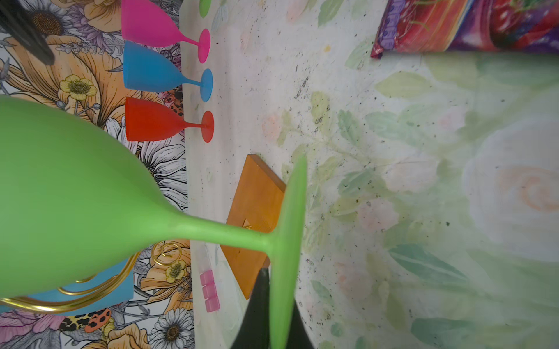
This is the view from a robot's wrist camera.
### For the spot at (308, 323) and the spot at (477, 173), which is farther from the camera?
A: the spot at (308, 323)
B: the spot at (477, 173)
B

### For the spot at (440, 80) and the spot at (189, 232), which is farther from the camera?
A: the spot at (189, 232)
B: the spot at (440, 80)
B

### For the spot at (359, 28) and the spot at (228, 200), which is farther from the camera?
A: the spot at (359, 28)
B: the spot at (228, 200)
B

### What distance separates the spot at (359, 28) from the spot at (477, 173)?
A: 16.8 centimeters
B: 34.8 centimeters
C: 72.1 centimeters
A

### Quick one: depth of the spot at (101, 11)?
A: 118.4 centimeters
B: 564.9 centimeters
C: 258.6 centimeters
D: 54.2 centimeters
D

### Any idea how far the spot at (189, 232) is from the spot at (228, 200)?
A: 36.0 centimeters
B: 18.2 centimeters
A

